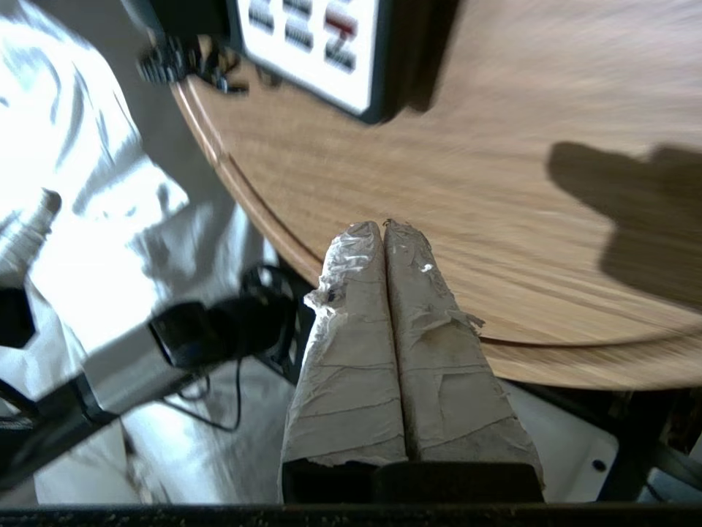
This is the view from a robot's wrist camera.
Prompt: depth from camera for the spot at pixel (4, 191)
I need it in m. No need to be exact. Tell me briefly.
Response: 0.60 m, roughly.

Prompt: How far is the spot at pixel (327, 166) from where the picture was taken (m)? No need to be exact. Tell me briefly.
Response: Somewhere near 0.26 m.

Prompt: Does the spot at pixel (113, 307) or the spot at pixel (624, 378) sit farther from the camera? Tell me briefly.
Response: The spot at pixel (113, 307) is further.

